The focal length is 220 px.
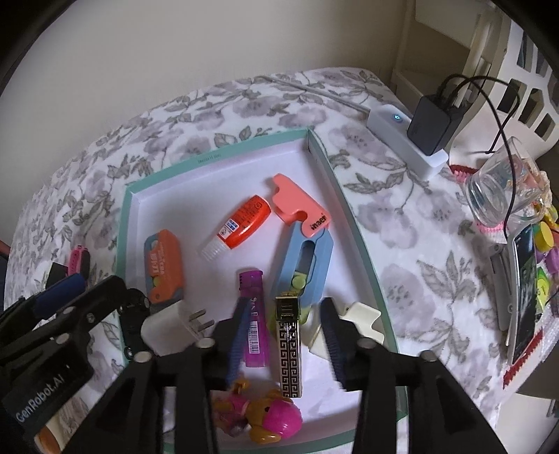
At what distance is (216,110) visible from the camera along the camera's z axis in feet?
0.933

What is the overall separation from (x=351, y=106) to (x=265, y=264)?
0.270m

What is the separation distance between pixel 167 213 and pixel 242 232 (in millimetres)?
106

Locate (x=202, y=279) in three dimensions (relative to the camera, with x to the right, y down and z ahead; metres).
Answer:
(-0.076, 0.031, 0.189)

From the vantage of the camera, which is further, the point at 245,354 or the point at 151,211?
the point at 151,211

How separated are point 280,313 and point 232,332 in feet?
0.181

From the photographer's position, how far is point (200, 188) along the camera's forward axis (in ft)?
0.741

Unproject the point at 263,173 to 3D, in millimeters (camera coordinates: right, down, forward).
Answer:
(-22, -79, 226)

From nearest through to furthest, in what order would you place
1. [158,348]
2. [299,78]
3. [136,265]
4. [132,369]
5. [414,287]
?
1. [132,369]
2. [158,348]
3. [414,287]
4. [136,265]
5. [299,78]

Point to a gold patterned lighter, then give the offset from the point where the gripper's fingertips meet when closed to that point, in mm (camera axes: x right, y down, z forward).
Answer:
[289,343], offset (3, 29, 4)

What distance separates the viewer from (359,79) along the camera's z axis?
0.994 feet

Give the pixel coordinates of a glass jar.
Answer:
(499, 188)

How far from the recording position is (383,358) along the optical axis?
0.210 feet

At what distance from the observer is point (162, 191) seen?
0.230 metres

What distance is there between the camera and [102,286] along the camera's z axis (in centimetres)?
8.9

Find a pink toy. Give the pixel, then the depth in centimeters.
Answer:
(269,415), 11.4 centimeters

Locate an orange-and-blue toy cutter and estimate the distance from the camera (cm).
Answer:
[164,270], 17.2 cm

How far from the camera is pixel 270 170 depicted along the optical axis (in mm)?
227

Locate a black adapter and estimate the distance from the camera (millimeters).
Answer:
(429,122), 158 millimeters

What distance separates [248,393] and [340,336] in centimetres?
12.4

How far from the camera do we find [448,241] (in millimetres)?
184

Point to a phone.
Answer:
[524, 290]

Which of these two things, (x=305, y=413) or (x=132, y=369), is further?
(x=305, y=413)
